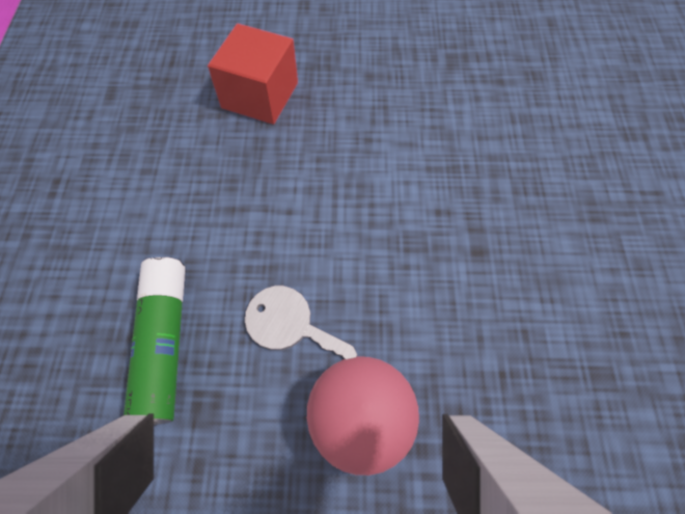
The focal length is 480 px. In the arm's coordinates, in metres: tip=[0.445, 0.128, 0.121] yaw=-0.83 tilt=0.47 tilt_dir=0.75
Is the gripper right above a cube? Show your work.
Cube: at (254, 73)
Spot straight below the gripper: (313, 457)
Gap right in the picture ≈ -0.029 m
Gap up in the picture ≈ 0.167 m
Picture right, in the arm's axes = (cos(yaw), sin(yaw)) = (cos(-0.83), sin(-0.83)) = (0.675, -0.738)
Picture up, in the arm's axes = (-sin(yaw), cos(yaw)) = (0.738, 0.675)
Move = gap right × picture right + gap up × picture up = -0.029 × (0.675, -0.738) + 0.167 × (0.738, 0.675) = (0.104, 0.134) m
Goal = tip + move = (0.445, 0.128) + (0.104, 0.134) = (0.549, 0.262) m
Length of the move = √(0.104² + 0.134²) = 0.170 m
Lined up (within 0.02 m)? 0.170 ≥ 0.02, so no
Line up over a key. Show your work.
Key: at (288, 323)
Spot straight below the gripper: (313, 457)
Gap right in the picture ≈ -0.011 m
Gap up in the picture ≈ 0.051 m
Picture right, in the arm's axes = (cos(yaw), sin(yaw)) = (cos(-0.83), sin(-0.83)) = (0.675, -0.738)
Picture up, in the arm's axes = (-sin(yaw), cos(yaw)) = (0.738, 0.675)
Move = gap right × picture right + gap up × picture up = -0.011 × (0.675, -0.738) + 0.051 × (0.738, 0.675) = (0.030, 0.043) m
Goal = tip + move = (0.445, 0.128) + (0.030, 0.043) = (0.475, 0.171) m
Length of the move = √(0.030² + 0.043²) = 0.052 m
Lined up before moving (within 0.02 m)? 0.052 ≥ 0.02, so no
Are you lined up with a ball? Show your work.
Ball: at (362, 415)
Spot straight below the gripper: (313, 457)
Gap right in the picture ≈ 0.018 m
Gap up in the picture ≈ 0.011 m
Picture right, in the arm's axes = (cos(yaw), sin(yaw)) = (cos(-0.83), sin(-0.83)) = (0.675, -0.738)
Picture up, in the arm's axes = (-sin(yaw), cos(yaw)) = (0.738, 0.675)
Move = gap right × picture right + gap up × picture up = 0.018 × (0.675, -0.738) + 0.011 × (0.738, 0.675) = (0.020, -0.006) m
Goal = tip + move = (0.445, 0.128) + (0.020, -0.006) = (0.465, 0.122) m
Length of the move = √(0.020² + (-0.006)²) = 0.021 m
Lined up (within 0.02 m)? 0.021 ≥ 0.02, so no
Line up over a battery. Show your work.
Battery: at (156, 341)
Spot straight below the gripper: (313, 457)
Gap right in the picture ≈ -0.061 m
Gap up in the picture ≈ 0.041 m
Picture right, in the arm's axes = (cos(yaw), sin(yaw)) = (cos(-0.83), sin(-0.83)) = (0.675, -0.738)
Picture up, in the arm's axes = (-sin(yaw), cos(yaw)) = (0.738, 0.675)
Move = gap right × picture right + gap up × picture up = -0.061 × (0.675, -0.738) + 0.041 × (0.738, 0.675) = (-0.011, 0.073) m
Goal = tip + move = (0.445, 0.128) + (-0.011, 0.073) = (0.434, 0.201) m
Length of the move = √((-0.011)² + 0.073²) = 0.074 m
Lined up before moving (within 0.02 m)? 0.074 ≥ 0.02, so no
